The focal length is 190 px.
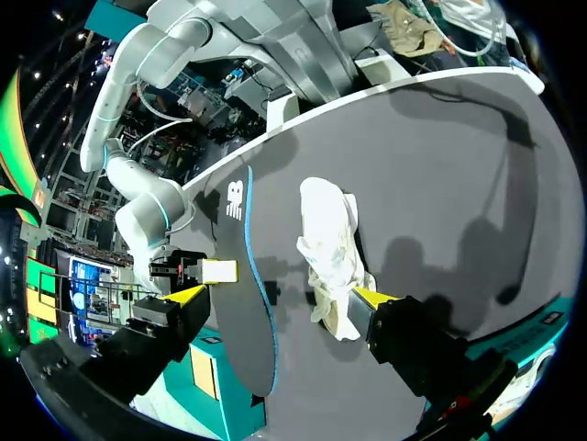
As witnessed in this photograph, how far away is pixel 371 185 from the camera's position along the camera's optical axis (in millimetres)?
370

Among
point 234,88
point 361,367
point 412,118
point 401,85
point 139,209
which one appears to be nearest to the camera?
point 361,367

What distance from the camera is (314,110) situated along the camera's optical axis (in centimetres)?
53.3

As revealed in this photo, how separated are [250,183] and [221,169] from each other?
1.909 feet

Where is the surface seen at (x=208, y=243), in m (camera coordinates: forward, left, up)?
(0.634, 0.273, -0.083)

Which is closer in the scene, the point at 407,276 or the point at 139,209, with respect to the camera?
the point at 407,276

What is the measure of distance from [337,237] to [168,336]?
0.24m

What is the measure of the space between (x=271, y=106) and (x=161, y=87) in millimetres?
892

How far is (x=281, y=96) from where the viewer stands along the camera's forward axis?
1.03 metres

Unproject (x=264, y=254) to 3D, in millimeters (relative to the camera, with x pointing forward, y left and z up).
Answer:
(477, 56, -87)

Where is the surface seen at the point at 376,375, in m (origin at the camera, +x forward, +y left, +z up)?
(0.248, -0.168, -0.291)

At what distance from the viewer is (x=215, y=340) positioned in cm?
41.1

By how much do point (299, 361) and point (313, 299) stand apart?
0.500ft

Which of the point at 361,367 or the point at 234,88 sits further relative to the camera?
the point at 234,88

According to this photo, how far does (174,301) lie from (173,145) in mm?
3074

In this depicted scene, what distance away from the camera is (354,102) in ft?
1.48

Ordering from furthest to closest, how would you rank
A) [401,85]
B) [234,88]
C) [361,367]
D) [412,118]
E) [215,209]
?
[234,88]
[215,209]
[401,85]
[412,118]
[361,367]

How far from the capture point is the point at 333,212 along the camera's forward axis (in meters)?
0.30

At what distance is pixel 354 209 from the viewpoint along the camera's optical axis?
368 millimetres

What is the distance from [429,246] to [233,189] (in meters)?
0.33

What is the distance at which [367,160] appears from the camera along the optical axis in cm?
38.8

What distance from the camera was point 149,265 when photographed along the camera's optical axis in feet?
0.62

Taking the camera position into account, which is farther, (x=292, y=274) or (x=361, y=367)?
(x=292, y=274)
